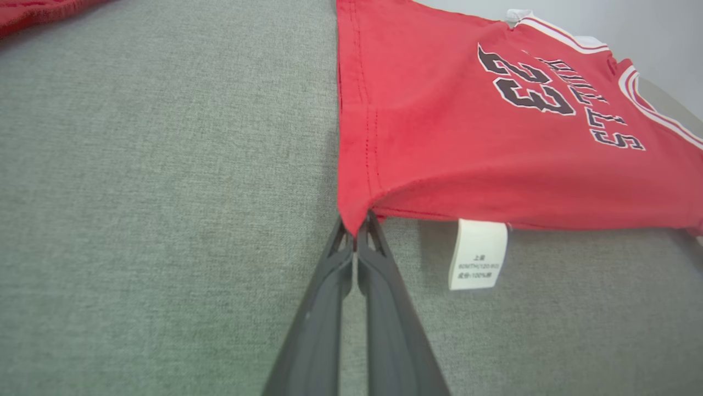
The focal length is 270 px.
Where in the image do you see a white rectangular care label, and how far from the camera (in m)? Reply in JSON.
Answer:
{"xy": [476, 253], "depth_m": 0.118}

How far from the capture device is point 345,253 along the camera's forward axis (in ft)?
0.274

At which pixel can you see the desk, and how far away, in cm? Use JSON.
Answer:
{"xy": [137, 193], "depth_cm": 12.0}

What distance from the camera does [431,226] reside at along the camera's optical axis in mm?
144

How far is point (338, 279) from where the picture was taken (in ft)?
0.246

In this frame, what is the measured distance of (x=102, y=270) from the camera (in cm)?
10.4

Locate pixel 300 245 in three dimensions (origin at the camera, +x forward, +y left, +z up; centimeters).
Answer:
(12.7, 2.4, -1.7)

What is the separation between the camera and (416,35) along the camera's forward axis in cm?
24.5

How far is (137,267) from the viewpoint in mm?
108

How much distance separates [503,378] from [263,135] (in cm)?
17.4

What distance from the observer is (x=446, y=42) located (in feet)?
0.807

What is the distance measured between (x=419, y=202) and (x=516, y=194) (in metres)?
0.059

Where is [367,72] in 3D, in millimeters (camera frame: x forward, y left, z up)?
(194, -13, 100)

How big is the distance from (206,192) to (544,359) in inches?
7.42

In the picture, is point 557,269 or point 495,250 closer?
point 495,250

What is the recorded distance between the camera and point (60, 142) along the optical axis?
122 mm

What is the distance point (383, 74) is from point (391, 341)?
189 millimetres

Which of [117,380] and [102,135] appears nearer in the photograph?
[117,380]

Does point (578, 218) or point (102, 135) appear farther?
point (578, 218)
